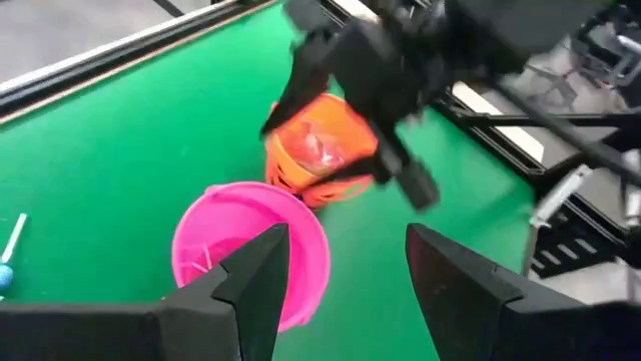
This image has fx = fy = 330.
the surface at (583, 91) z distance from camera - 314.5 cm
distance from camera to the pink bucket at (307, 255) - 35.8 cm
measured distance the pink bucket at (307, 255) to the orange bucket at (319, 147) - 15.6 cm
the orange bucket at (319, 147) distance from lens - 44.7 cm
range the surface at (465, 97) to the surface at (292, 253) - 62.8 cm
